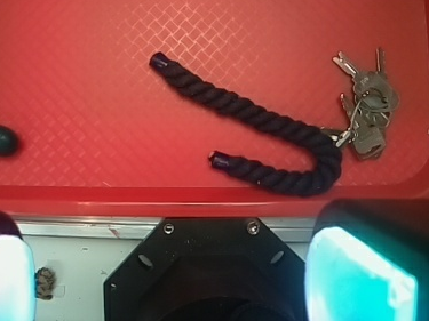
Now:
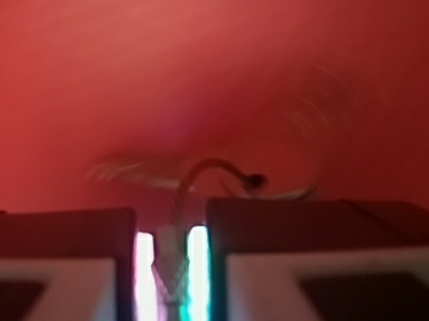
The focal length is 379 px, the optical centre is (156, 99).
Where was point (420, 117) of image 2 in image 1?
[389, 65]
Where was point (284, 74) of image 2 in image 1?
[342, 32]
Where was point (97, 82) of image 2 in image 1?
[270, 12]
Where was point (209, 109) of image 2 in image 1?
[310, 35]
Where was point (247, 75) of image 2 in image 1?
[328, 28]
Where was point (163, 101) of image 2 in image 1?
[293, 26]
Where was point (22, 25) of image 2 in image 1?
out of view
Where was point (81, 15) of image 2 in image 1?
out of view
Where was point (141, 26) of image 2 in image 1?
out of view
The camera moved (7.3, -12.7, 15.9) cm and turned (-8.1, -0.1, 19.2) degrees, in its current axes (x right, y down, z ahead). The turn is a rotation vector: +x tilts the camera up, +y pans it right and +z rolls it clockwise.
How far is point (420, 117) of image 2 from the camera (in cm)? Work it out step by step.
Same point in image 1: (389, 65)
Lens distortion: too large to triangulate
Depth ≈ 11.2 cm
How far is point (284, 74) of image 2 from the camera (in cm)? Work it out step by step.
Same point in image 1: (342, 32)
Lens distortion: small
With the camera's turn undone = (342, 32) rotated by (8.1, 0.1, -19.2) degrees = (309, -86)
Disparity in y = -86 − 74 = -160 px
Pixels from centre = -86 − 99 = -185 px
Depth = (focal length × move down − pixels from centre × move ahead) ÷ disparity = (379 × (-12.7) − (-185) × 15.9) ÷ (-160) = (-4813.3 − (-2941.5)) ÷ (-160) = -1871.8 ÷ (-160) = 11.7 cm
